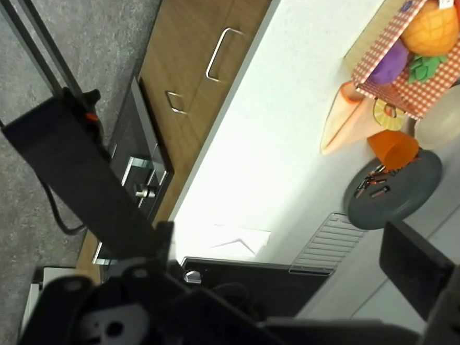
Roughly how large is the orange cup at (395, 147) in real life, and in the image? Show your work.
Actual size ≈ 8.1 cm
Endpoints: (386, 129), (404, 166)
Apparent size = √((404 − 386)² + (166 − 129)²) = 41 px
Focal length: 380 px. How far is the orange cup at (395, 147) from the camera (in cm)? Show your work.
Depth = focal length × actual size / apparent size = 380 × 8.1 / 41 = 75.1 cm
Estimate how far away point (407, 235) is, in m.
0.140
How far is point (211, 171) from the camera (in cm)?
77.2
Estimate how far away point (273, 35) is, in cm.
63.0
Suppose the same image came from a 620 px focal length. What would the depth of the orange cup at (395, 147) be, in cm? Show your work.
Depth = focal length × actual size / apparent size = 620 × 8.1 / 41 = 122.5 cm
